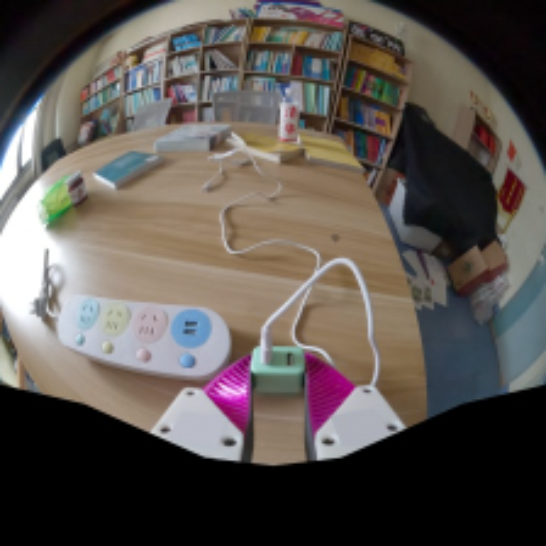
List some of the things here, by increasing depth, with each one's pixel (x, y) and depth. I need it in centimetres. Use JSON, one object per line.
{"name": "white power strip", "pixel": [154, 340], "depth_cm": 17.3}
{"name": "teal book", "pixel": [132, 164], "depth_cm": 44.9}
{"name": "white bottle", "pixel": [288, 110], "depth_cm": 50.5}
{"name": "gray chair", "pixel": [230, 106], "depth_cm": 109.4}
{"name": "gray chair", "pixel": [152, 115], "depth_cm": 139.4}
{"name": "cardboard box", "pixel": [413, 235], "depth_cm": 140.6}

